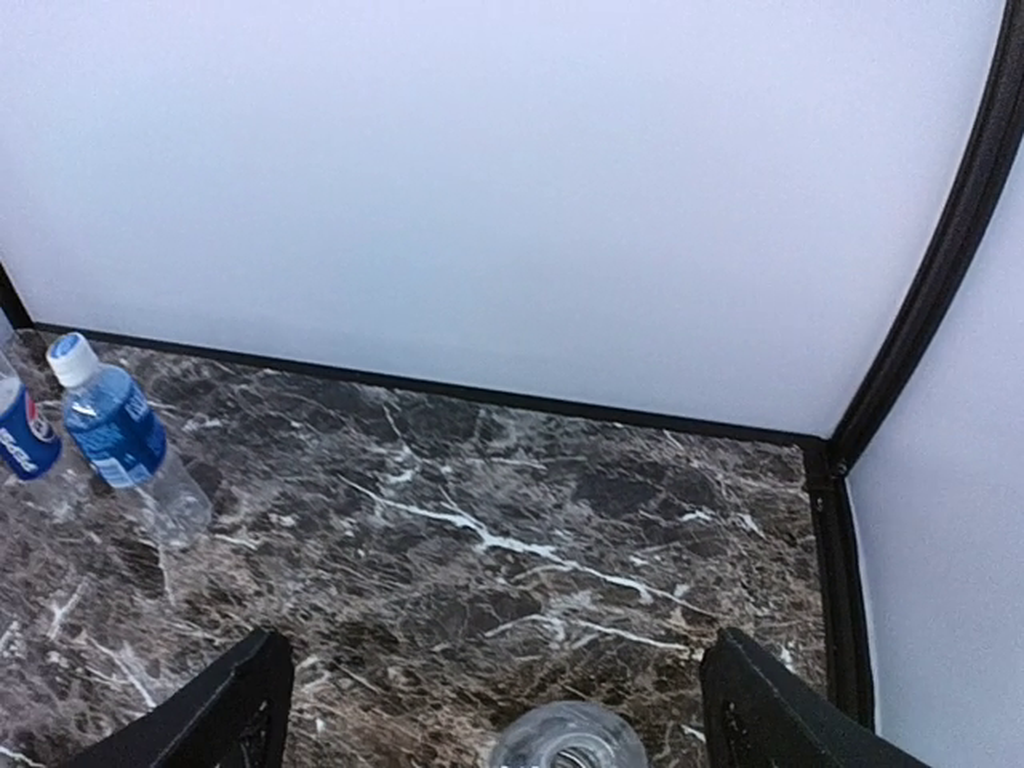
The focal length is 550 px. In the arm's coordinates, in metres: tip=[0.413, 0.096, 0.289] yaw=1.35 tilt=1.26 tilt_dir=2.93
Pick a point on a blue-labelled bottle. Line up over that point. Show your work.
Blue-labelled bottle: at (112, 423)
Going straight down, the gripper lands: below the picture
Error right in the picture ≈ -0.262 m
Error up in the picture ≈ 0.172 m
Picture right, in the arm's axes = (cos(yaw), sin(yaw)) = (cos(1.35), sin(1.35)) = (0.219, 0.976)
Picture up, in the arm's axes = (-sin(yaw), cos(yaw)) = (-0.976, 0.219)
Move = error right · picture right + error up · picture up = -0.262 · (0.219, 0.976) + 0.172 · (-0.976, 0.219) = (-0.225, -0.218) m
Target = tip + move = (0.413, 0.096) + (-0.225, -0.218) = (0.188, -0.122) m
Distance to move = √((-0.225)² + (-0.218)²) = 0.313 m
Lined up before moving (within 0.02 m)? 0.313 ≥ 0.02, so no
